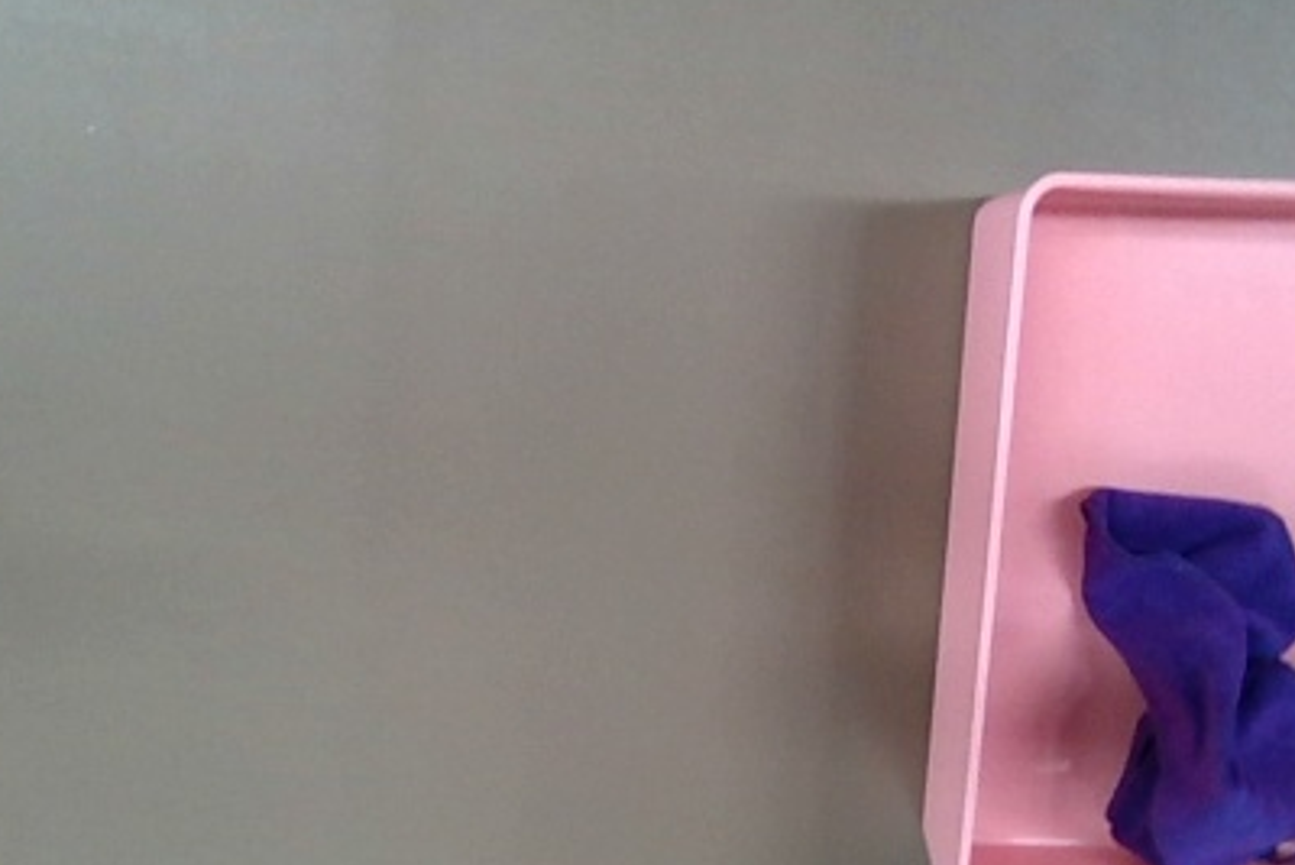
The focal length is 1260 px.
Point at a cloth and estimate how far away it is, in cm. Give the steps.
Pixel: (1241, 775)
Edge pixels: (1208, 500), (1249, 861)
Size in pixels = √((1249 − 1208)² + (861 − 500)²) = 363 px
Actual size ≈ 15.4 cm
Distance from the camera = focal length × actual size ÷ size in pixels = 1260 × 15.4 ÷ 363 = 53.5 cm
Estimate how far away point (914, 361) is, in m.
0.54
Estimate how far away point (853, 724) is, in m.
0.58
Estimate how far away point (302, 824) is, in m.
0.60
